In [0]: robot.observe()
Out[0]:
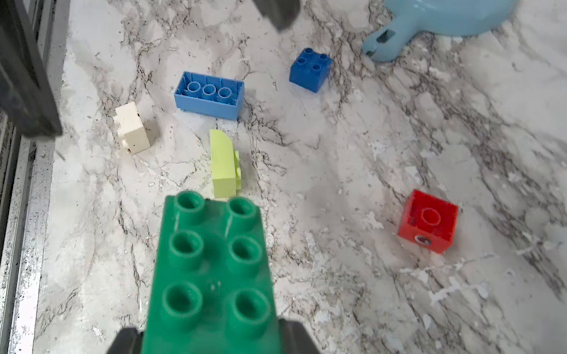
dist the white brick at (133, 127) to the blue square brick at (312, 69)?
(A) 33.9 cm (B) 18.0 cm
B
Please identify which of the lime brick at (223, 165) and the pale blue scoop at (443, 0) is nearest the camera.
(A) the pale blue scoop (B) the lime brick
B
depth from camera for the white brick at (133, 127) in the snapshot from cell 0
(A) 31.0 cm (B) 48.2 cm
A
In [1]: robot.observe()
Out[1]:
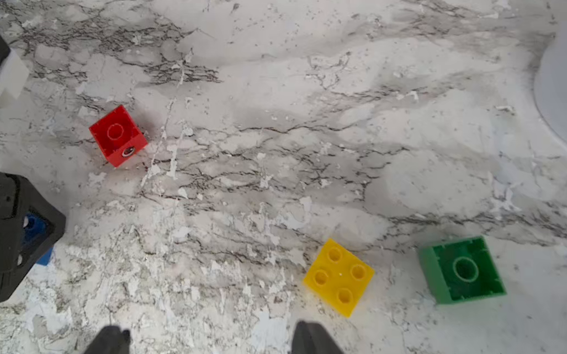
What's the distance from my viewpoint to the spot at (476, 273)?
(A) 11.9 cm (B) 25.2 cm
B
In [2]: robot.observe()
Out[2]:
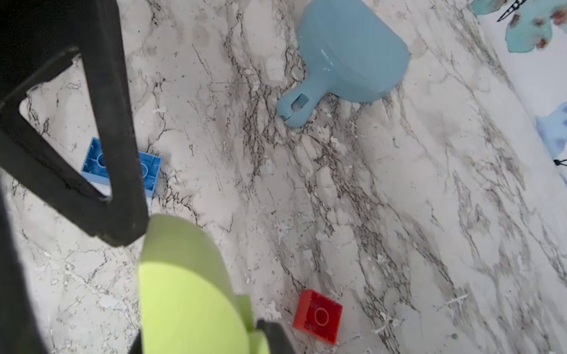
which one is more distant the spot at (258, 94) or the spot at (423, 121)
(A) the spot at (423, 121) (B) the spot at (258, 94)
A
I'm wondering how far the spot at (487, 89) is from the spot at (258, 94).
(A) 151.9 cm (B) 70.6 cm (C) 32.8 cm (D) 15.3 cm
C
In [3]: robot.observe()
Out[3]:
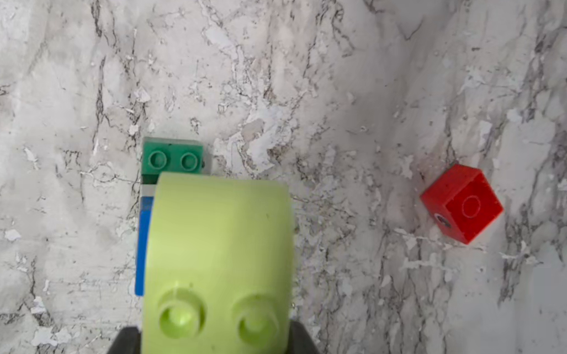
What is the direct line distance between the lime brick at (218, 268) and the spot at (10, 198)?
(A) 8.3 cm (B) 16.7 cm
B
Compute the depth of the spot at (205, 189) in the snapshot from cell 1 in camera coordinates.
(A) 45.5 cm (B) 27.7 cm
B
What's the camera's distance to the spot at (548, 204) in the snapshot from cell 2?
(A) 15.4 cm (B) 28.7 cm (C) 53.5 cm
C
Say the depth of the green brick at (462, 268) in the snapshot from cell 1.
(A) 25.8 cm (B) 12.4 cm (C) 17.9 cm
A
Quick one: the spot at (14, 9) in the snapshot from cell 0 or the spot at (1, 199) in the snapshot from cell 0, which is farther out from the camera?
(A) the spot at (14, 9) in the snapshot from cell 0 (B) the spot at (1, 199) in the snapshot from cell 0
B
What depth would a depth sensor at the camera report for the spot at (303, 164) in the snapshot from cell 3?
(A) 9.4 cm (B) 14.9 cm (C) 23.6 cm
C
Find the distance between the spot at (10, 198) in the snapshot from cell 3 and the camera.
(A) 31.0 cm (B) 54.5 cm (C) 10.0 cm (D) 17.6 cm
D
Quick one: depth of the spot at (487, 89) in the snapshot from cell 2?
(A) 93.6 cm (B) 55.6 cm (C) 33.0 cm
B
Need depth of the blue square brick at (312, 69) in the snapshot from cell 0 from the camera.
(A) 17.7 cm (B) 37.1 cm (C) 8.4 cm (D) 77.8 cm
B
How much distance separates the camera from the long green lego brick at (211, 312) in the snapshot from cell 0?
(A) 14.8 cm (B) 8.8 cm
B
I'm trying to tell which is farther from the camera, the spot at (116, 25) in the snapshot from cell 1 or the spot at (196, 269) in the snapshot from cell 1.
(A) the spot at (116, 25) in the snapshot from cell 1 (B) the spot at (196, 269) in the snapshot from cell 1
A
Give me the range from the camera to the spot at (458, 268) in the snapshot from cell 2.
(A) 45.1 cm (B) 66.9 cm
A
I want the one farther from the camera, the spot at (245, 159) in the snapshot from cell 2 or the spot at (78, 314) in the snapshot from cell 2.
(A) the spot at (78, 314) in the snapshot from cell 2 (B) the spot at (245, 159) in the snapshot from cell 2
B
